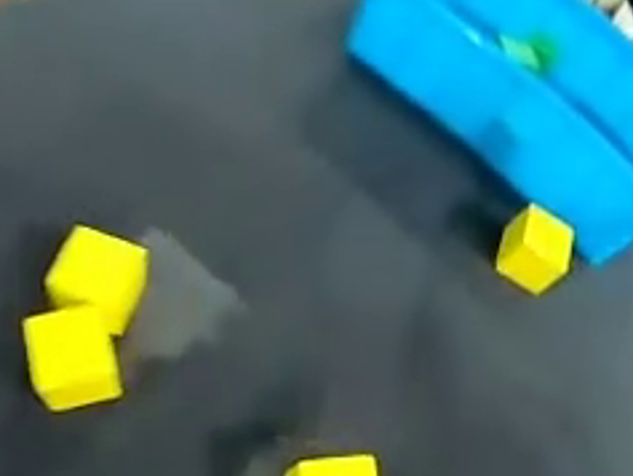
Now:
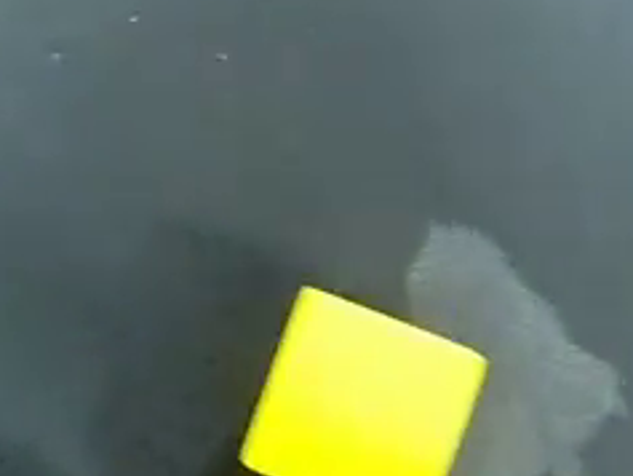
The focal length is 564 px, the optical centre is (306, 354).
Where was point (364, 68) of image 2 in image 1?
[122, 165]
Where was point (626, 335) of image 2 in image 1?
[242, 272]
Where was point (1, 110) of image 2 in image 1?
out of view
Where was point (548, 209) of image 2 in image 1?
[201, 220]
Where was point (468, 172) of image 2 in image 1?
[163, 206]
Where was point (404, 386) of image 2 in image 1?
[110, 255]
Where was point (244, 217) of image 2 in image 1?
[62, 223]
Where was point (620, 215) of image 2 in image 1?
[241, 221]
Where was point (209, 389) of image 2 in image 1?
[39, 291]
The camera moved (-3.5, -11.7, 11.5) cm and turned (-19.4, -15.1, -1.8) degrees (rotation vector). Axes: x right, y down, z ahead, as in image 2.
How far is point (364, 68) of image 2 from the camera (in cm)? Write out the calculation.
In image 1: (122, 165)
Lens distortion: too large to triangulate
Depth by eye ≈ 11.5 cm
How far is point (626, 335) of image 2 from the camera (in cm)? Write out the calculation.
In image 1: (242, 272)
Lens distortion: too large to triangulate
Depth by eye ≈ 11.5 cm
